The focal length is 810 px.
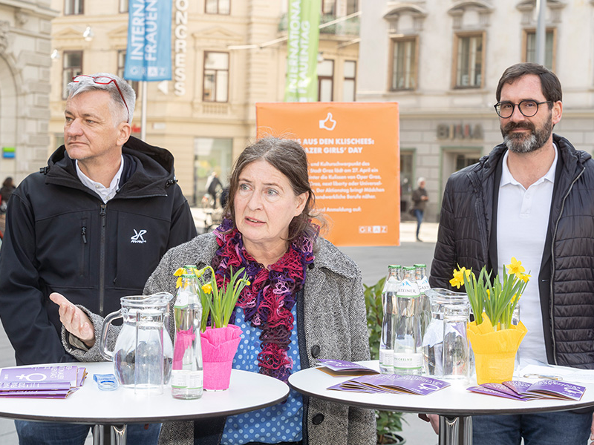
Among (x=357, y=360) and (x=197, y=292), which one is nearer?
(x=197, y=292)

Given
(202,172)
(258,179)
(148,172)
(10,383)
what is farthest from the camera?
(202,172)

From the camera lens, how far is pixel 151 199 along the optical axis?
3632 mm

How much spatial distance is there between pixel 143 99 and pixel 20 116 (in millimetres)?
6931

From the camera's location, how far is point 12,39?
18746 mm

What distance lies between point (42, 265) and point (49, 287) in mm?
99

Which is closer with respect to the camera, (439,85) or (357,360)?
(357,360)

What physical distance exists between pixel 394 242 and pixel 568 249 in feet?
8.31

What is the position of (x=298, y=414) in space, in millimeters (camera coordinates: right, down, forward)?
(7, 695, 2906)

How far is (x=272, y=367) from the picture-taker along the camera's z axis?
2.87m

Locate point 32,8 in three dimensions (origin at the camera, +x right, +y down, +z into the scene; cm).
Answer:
(-625, -506, 1895)

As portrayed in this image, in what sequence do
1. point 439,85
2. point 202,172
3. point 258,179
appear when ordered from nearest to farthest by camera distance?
point 258,179 → point 439,85 → point 202,172

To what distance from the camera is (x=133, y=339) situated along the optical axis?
245 centimetres

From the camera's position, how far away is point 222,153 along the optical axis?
34.8 meters

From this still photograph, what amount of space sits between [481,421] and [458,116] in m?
26.0

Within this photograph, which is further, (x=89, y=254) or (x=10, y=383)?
(x=89, y=254)

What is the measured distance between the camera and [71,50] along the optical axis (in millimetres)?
35619

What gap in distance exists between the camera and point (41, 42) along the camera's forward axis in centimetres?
1969

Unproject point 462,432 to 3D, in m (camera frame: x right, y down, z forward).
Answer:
(0.55, 0.70, 2.69)

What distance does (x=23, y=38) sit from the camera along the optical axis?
19076 mm

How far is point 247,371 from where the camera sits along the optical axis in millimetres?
2854

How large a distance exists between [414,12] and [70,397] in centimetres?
2807

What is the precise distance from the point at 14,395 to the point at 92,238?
1163mm
